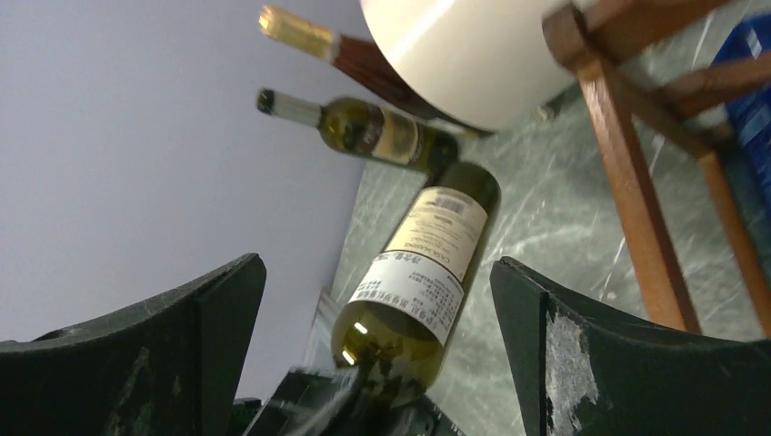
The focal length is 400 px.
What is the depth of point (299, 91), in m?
0.70
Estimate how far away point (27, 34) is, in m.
0.49
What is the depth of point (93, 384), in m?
0.07
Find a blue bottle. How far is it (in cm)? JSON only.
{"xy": [747, 41], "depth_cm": 26.6}
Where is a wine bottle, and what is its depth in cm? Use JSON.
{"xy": [397, 318], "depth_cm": 22.5}
